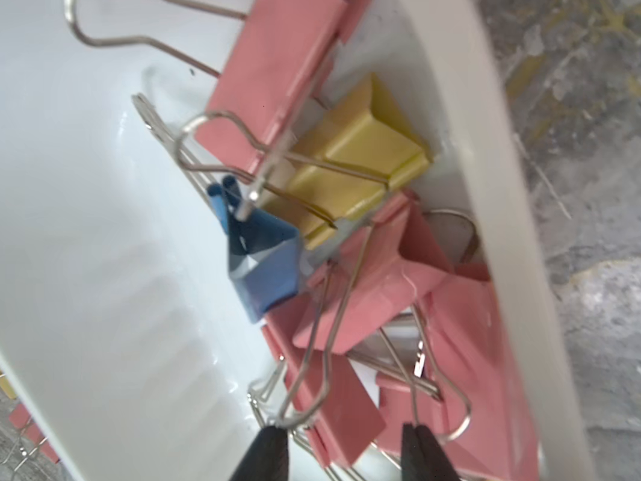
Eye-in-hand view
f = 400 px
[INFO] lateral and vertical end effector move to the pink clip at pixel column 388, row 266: right: 10 mm; up: 28 mm
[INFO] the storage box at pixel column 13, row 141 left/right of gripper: left
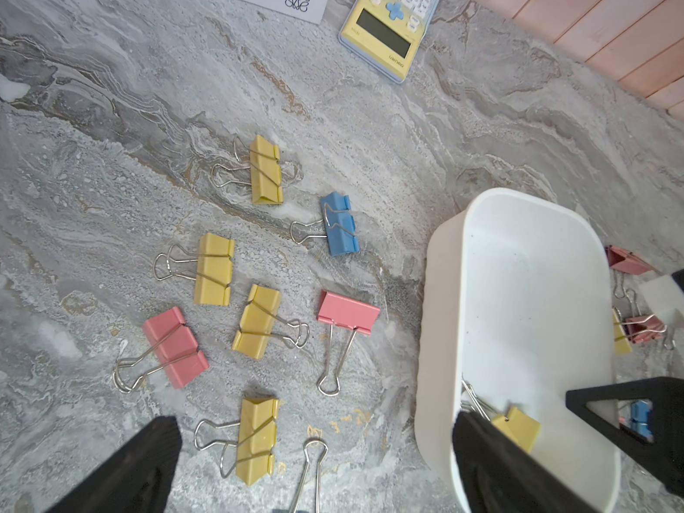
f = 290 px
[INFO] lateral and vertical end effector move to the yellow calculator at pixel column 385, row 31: right: 71 mm; up: 147 mm
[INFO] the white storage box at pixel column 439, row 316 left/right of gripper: right
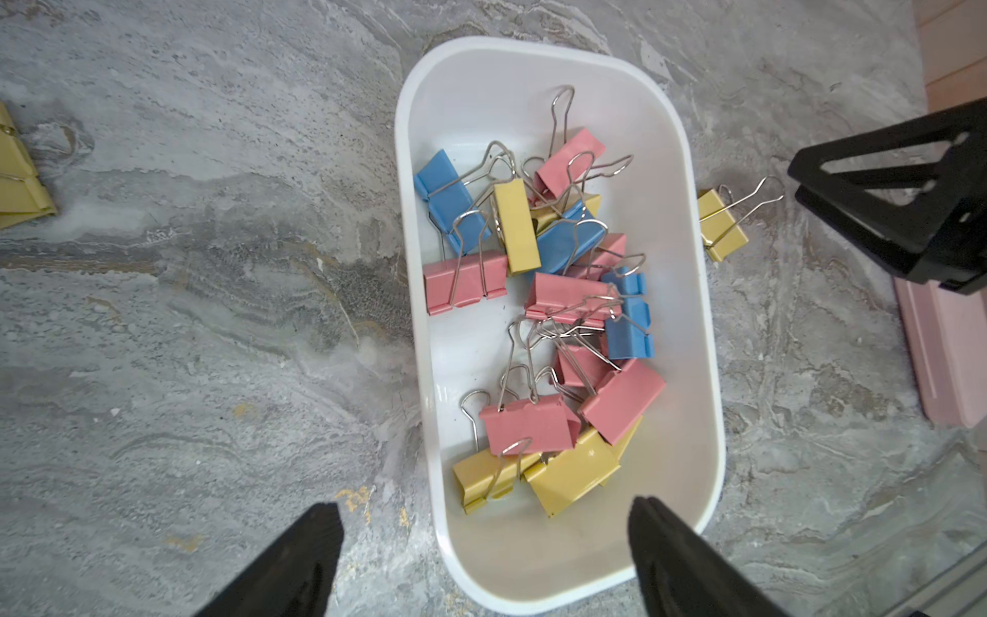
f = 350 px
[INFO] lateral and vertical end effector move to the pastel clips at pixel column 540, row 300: right: 30 mm; up: 9 mm
